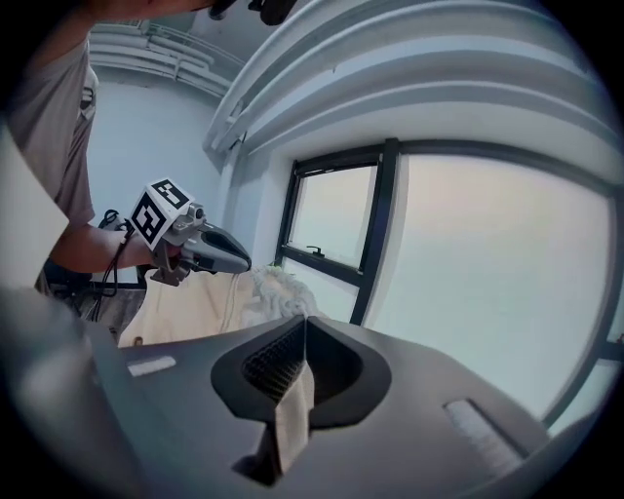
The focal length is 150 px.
depth reading for the point at 346,241:
1007 mm.
depth at the point at 442,308:
592 mm.
nearer item, the point at 364,255 vs the point at 322,264:
The point at 364,255.
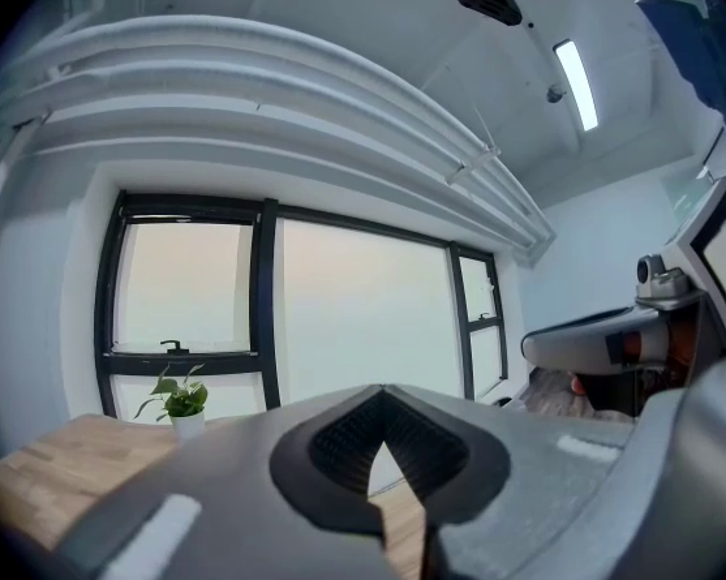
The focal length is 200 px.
depth reading for the point at 233,359:
857 mm.
depth at the point at 394,150:
963 mm.
